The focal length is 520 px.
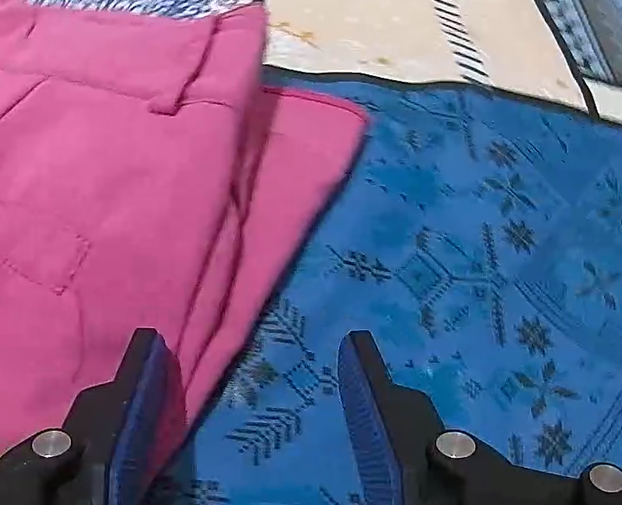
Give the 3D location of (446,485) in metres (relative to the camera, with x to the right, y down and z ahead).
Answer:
(0.021, 0.036, 0.073)

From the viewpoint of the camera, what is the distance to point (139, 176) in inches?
5.53

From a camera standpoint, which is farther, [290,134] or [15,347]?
[290,134]

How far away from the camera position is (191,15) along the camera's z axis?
0.771 ft

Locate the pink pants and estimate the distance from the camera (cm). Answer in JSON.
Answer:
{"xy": [12, 201], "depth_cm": 13.1}

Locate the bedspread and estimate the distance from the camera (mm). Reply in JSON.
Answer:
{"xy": [519, 269], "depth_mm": 169}

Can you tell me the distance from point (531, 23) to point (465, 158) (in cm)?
13.1

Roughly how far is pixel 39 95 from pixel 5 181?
0.035 meters

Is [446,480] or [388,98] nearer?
[446,480]

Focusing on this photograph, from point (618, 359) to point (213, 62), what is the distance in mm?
166

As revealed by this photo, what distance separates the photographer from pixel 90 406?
0.270ft

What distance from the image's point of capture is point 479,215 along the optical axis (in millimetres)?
180

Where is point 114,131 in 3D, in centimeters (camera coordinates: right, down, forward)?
(-5.9, -3.6, 14.6)

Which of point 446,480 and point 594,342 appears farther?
point 594,342

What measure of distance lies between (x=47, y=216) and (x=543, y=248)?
16.3 cm

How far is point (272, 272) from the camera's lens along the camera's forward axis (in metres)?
0.148

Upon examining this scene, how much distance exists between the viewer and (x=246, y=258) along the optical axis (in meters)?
0.147

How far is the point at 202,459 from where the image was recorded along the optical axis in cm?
11.7

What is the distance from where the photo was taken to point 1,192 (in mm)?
131
